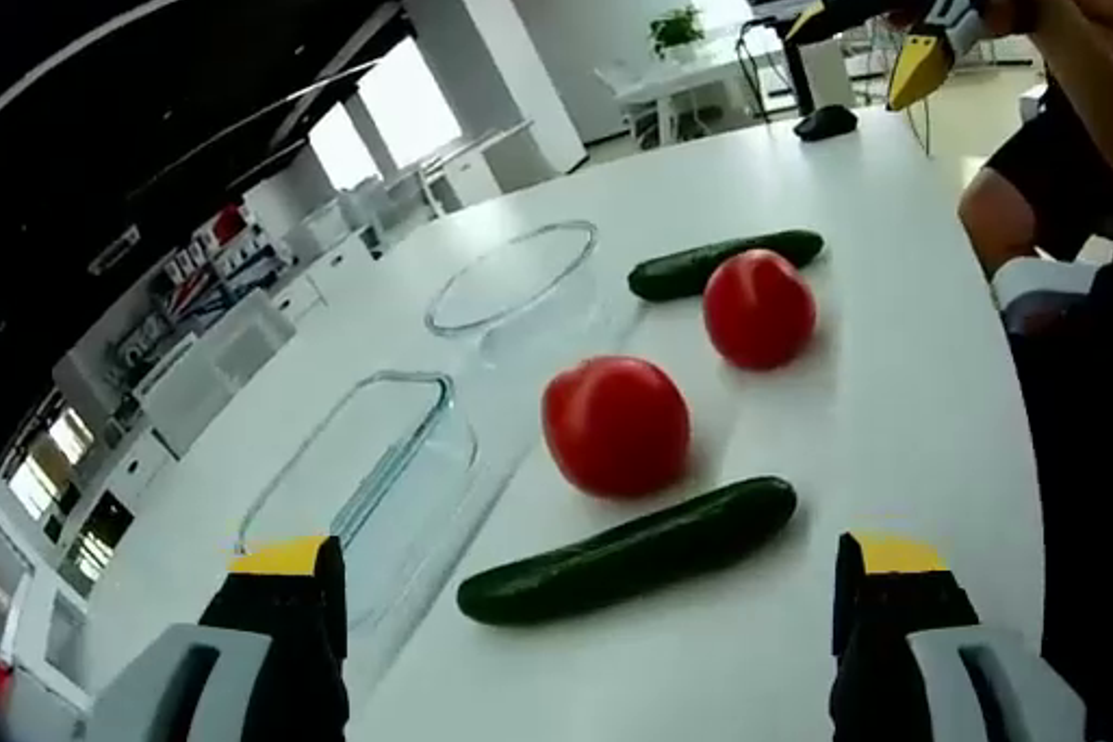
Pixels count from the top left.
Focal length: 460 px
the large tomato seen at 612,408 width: 6.9 centimeters.
